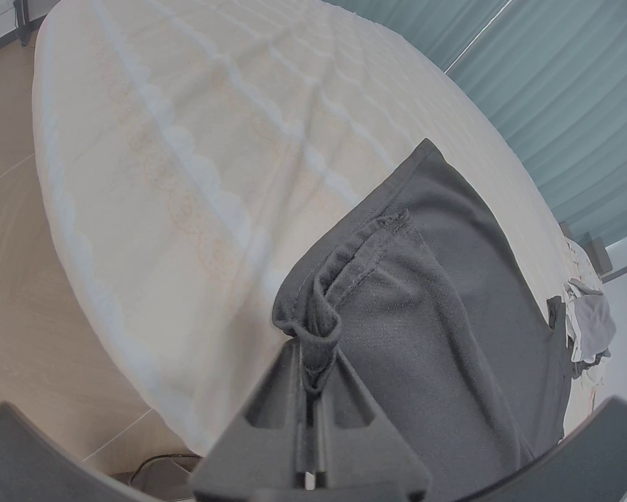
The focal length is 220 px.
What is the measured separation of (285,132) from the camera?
14.4 centimetres

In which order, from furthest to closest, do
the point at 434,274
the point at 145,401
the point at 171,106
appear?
the point at 434,274 → the point at 171,106 → the point at 145,401

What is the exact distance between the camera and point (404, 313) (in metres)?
0.14

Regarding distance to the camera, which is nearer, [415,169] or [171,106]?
[171,106]

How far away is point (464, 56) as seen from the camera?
88.1 centimetres

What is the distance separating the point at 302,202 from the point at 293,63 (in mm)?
187

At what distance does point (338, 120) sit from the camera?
17.9 centimetres

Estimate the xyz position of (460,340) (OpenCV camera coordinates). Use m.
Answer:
(0.115, 0.072, 0.149)

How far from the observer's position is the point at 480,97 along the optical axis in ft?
3.24

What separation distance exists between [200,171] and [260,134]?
5.1cm

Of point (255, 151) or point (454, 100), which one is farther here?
point (454, 100)

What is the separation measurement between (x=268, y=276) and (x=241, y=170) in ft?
0.21

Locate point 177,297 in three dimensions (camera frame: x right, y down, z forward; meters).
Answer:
(-0.059, 0.021, 0.086)

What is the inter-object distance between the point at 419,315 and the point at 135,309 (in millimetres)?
166

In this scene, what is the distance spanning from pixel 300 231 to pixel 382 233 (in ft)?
0.22

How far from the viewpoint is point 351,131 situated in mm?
180

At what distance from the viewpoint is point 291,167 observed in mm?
134

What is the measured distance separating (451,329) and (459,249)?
87 mm

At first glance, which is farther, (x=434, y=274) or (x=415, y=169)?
(x=415, y=169)

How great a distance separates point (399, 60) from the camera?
42.6cm

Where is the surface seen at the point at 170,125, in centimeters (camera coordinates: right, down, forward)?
(-8.8, -7.5, 10.7)

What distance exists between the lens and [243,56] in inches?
6.32

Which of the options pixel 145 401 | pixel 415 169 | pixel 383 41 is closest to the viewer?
pixel 145 401
